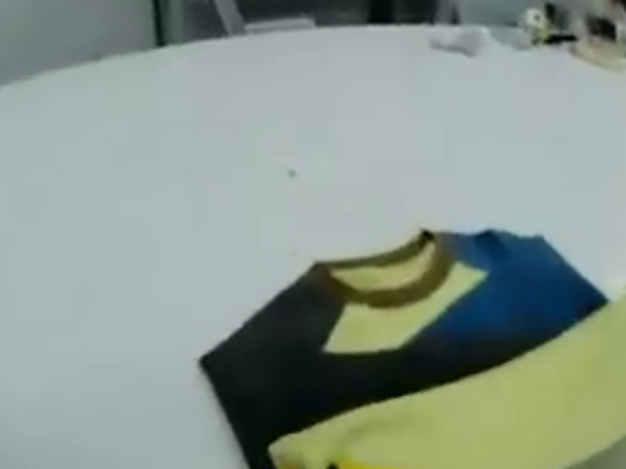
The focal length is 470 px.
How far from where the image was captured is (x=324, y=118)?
644 millimetres

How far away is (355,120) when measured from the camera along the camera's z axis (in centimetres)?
64.3

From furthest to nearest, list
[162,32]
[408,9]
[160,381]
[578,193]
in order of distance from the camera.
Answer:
[408,9] > [162,32] > [578,193] > [160,381]

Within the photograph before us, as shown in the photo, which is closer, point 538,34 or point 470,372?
point 470,372

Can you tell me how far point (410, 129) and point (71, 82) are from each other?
62.1cm

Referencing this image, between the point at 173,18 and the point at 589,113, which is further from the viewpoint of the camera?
the point at 173,18

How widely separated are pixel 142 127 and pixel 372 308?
16.89 inches

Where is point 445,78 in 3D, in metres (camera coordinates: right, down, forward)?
(0.247, -0.291, 0.819)

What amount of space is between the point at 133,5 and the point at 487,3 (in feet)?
5.975

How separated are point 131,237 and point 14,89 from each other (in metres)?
0.620

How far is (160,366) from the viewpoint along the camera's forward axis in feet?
1.040

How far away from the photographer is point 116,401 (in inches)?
11.43

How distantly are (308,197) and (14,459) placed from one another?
0.365 metres

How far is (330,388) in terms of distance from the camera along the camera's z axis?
0.303 meters

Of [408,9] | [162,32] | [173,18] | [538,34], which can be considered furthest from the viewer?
[408,9]

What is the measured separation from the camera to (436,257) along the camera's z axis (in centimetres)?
41.5

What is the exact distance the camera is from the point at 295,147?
0.571 m

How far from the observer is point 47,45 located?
6.759ft

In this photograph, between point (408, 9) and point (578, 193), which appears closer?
point (578, 193)

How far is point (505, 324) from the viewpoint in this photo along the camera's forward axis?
35.6 cm

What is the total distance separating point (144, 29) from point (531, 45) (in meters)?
1.995

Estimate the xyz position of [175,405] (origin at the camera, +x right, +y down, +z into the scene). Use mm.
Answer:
(-92, 115, 292)

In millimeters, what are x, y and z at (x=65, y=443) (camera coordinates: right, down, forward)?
(-165, 138, 259)
